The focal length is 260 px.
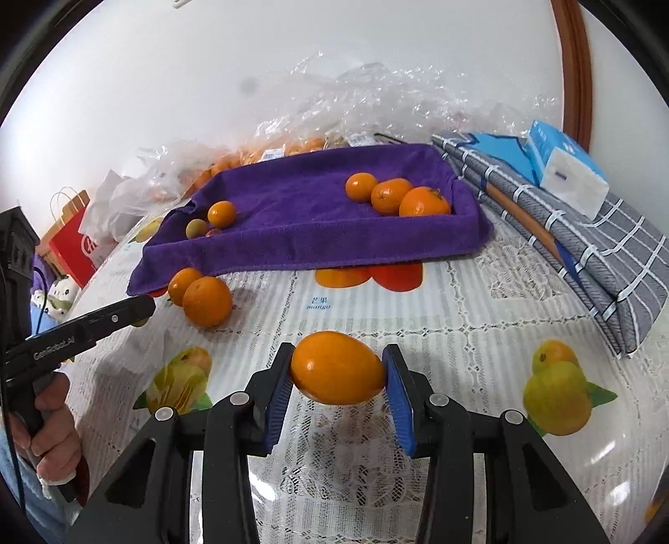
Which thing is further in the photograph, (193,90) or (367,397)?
(193,90)

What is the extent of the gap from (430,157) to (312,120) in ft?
0.82

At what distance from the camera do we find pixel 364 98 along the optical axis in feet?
1.21

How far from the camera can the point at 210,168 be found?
412mm

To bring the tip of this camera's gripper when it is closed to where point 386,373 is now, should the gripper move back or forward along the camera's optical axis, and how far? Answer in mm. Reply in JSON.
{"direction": "back", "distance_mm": 24}

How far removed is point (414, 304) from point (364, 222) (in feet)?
0.21

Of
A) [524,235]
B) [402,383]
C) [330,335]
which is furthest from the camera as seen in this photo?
[524,235]

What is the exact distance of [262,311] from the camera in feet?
0.60

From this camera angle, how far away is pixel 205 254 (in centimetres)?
20.7

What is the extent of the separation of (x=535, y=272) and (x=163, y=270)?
345 millimetres

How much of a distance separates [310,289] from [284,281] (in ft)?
0.08

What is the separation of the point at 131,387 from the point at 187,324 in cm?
7.6

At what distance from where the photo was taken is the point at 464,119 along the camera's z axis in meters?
0.34

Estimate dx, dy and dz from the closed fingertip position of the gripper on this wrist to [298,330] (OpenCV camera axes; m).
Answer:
(-0.028, -0.007, 0.037)

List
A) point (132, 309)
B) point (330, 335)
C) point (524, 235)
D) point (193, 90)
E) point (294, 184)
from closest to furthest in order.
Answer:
point (330, 335) → point (132, 309) → point (524, 235) → point (294, 184) → point (193, 90)

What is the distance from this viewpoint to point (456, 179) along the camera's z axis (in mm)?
208

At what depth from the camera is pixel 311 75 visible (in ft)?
1.21

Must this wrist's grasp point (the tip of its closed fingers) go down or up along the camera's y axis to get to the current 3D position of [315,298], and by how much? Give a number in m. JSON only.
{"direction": "up", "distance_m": 0.027}

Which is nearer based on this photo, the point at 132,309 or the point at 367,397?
the point at 367,397

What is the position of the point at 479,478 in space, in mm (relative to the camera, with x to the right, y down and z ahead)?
(65, 90, 81)

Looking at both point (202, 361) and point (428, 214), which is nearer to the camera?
point (202, 361)

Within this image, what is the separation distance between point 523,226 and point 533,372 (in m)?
0.14

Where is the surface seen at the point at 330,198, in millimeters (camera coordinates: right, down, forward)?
(-10, -98, 279)

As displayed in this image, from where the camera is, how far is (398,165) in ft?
0.98

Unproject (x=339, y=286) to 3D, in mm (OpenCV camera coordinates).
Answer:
(0, 1, 189)

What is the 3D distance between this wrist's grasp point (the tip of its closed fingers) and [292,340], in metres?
0.04

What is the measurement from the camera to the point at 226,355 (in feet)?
0.52
